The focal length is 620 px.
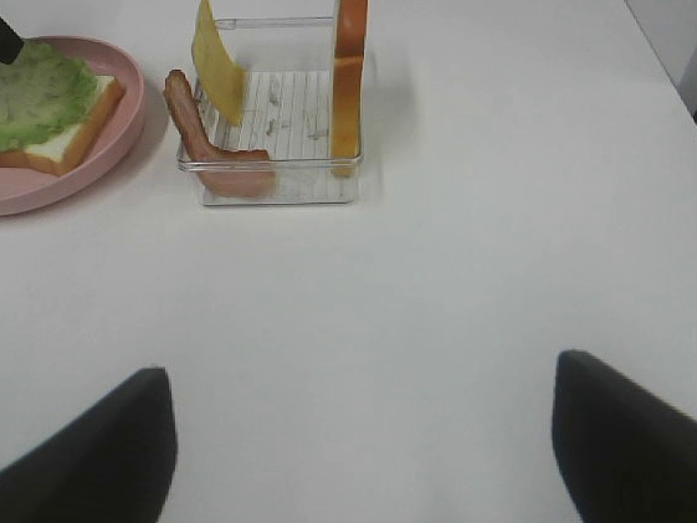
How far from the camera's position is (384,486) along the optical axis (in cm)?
34.0

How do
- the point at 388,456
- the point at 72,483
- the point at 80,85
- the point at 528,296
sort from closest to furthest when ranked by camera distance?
the point at 72,483 → the point at 388,456 → the point at 528,296 → the point at 80,85

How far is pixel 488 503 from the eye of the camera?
333mm

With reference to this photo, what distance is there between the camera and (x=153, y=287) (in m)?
0.430

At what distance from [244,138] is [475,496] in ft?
1.096

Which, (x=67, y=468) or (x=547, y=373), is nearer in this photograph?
(x=67, y=468)

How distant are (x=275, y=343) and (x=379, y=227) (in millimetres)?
119

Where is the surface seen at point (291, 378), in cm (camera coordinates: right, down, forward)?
(-3.5, 7.1, 38.3)

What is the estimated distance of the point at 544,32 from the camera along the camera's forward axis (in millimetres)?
606

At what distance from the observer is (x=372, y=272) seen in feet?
1.416

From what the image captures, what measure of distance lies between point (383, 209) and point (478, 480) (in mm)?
207

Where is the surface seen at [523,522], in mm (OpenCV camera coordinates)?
(90, 134, 327)

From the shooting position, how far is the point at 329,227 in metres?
0.459

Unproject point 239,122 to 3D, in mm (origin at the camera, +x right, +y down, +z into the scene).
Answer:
(-95, -120, 534)

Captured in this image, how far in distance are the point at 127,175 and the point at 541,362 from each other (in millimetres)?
343

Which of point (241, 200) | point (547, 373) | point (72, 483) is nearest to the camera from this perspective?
point (72, 483)

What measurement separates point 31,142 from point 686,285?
491 millimetres

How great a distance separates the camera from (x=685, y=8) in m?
0.558

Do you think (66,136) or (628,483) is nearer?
(628,483)

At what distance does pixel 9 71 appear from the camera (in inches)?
19.82

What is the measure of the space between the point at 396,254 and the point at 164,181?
197 millimetres

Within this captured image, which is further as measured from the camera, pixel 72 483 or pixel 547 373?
pixel 547 373

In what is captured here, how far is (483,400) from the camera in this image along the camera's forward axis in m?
0.369
